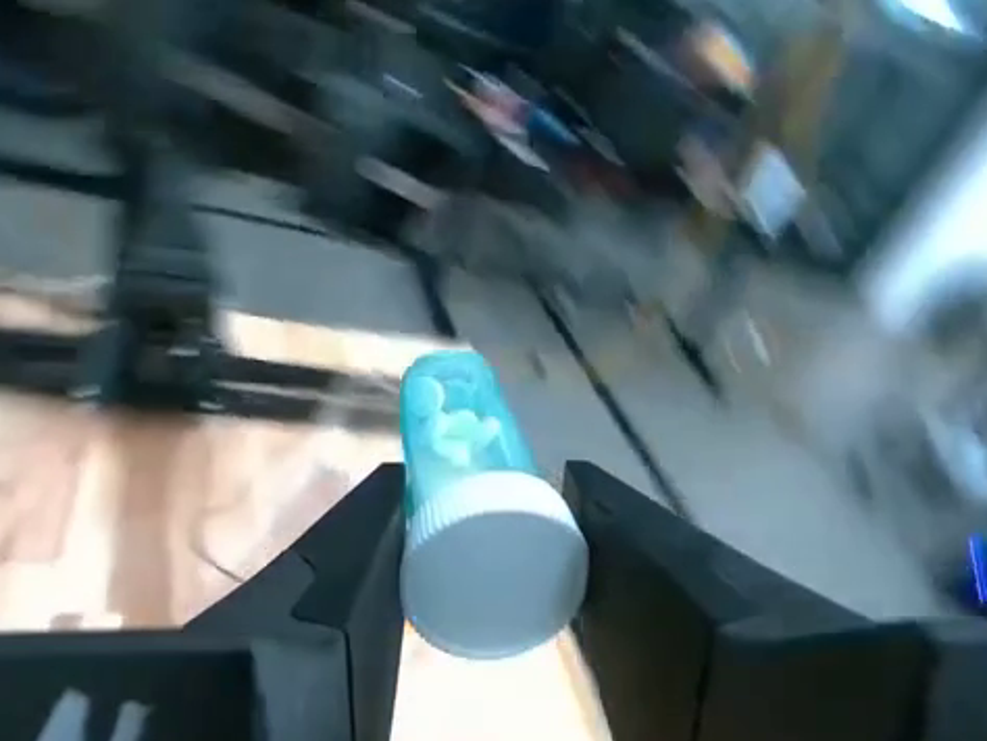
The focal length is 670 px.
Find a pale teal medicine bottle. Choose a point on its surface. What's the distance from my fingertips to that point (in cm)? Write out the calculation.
Where the fingertips would meet: at (496, 488), depth ≈ 10.9 cm
Pale teal medicine bottle: at (492, 581), depth ≈ 8.7 cm
Forward = object depth - fingertip depth = 8.7 - 10.9 = -2.2 cm
Right of the fingertips ≈ -0.3 cm
Down from the fingertips ≈ 0.9 cm
Total distance = sqrt(forward^2 + right^2 + down^2) = sqrt((-2.2)^2 + (-0.3)^2 + 0.9^2) = 2.4 cm
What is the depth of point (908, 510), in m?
2.80
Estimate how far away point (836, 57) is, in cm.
252.4
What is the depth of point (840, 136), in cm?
289.5
